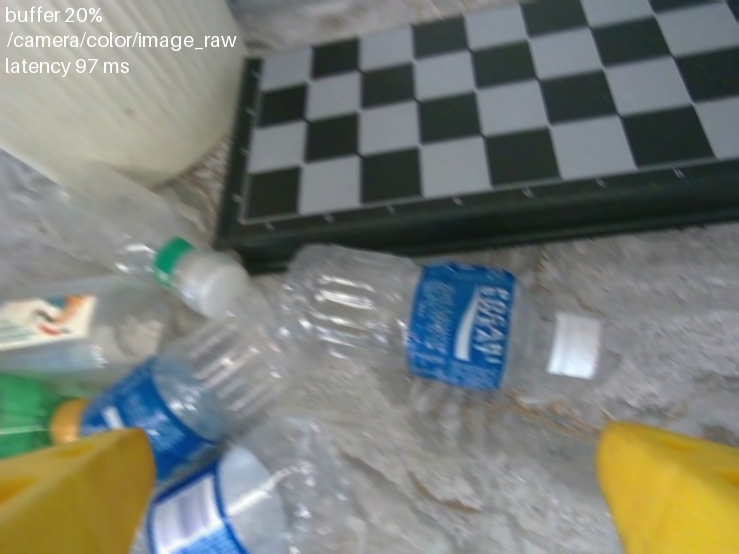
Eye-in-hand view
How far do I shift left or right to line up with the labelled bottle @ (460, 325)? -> Measured sideways from the fingers, the position of the labelled bottle @ (460, 325) is 4 cm to the right.
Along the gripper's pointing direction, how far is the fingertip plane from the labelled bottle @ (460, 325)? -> Measured along the approach axis, the fingertips are short of the labelled bottle @ (460, 325) by 11 cm.
